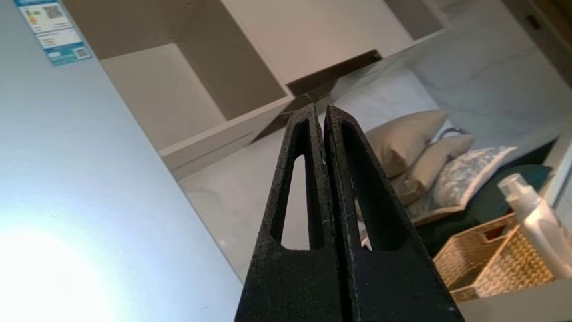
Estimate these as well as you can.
the spot at (154, 208) depth (cm) ... 66.2
line length the spot at (171, 255) to the spot at (221, 268) (cm) ... 8.6
estimated depth of the spot at (93, 264) (cm) ... 58.6
camera range to the spot at (142, 274) (cm) ... 62.0
range to the spot at (171, 255) (cm) ... 65.3
depth gap the spot at (251, 47) vs the spot at (221, 268) (cm) ... 57.5
